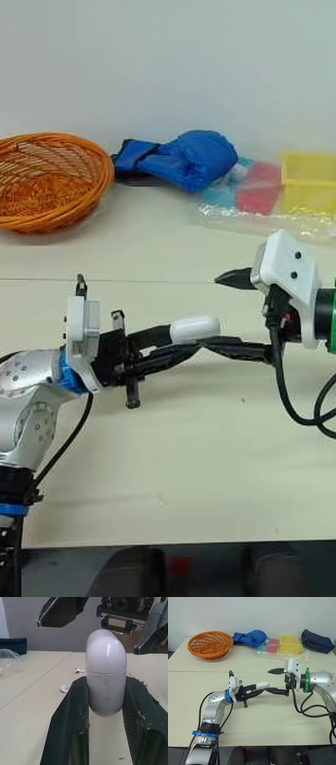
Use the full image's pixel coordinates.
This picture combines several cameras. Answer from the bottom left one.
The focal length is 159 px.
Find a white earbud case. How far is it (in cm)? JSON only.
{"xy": [106, 676], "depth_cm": 7.5}
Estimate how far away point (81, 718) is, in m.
0.062
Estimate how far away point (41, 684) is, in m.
0.405
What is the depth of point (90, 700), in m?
0.084
